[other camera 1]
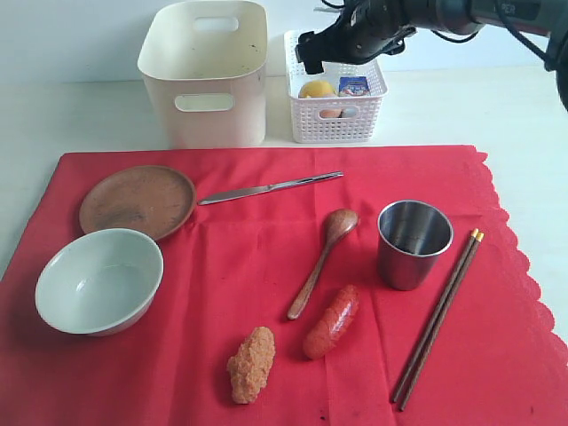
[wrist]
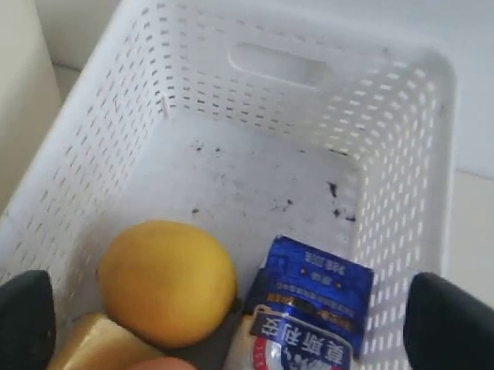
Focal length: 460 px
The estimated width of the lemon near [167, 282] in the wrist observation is 5.8 cm.
